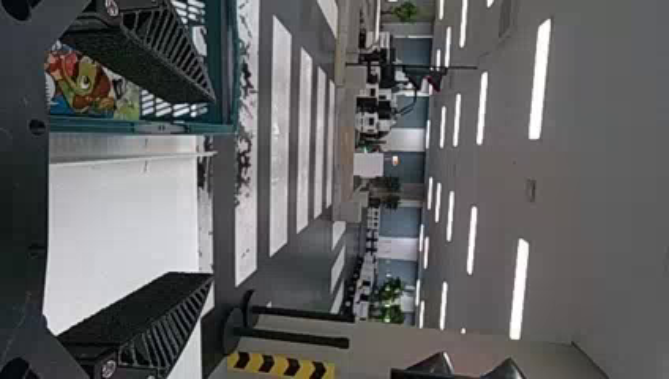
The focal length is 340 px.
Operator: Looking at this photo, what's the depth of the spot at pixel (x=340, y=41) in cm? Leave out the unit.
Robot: 631
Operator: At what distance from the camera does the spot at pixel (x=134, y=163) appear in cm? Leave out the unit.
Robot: 50
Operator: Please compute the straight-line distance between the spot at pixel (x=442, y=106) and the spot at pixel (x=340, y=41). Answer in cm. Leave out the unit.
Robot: 583
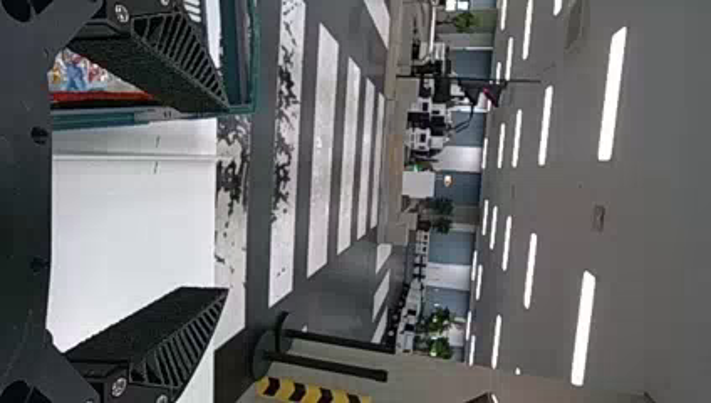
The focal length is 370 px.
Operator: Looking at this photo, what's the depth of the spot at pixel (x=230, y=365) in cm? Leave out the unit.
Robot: 216
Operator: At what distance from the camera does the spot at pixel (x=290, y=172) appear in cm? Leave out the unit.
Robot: 278
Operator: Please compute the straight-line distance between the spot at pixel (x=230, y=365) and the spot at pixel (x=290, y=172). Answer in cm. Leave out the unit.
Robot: 137
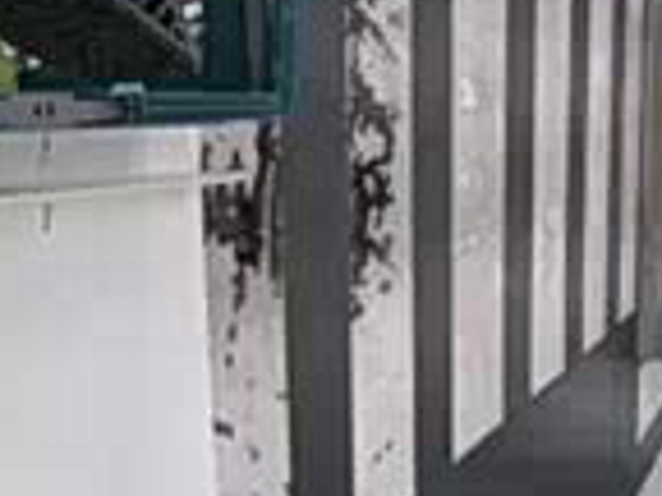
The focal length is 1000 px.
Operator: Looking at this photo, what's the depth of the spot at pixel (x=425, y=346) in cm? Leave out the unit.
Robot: 306
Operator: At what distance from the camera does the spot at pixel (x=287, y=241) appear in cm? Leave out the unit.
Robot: 232
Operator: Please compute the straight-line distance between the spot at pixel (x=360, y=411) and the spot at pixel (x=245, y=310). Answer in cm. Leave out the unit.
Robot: 64
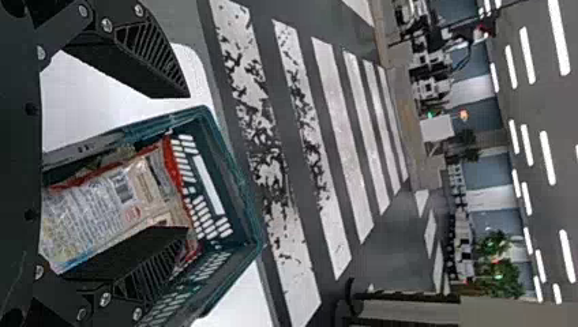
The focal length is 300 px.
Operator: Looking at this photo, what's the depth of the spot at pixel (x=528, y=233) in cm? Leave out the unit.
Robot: 1133
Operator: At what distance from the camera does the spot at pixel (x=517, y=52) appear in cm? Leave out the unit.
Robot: 750
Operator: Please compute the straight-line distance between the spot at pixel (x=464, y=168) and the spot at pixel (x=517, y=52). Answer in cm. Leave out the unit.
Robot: 754
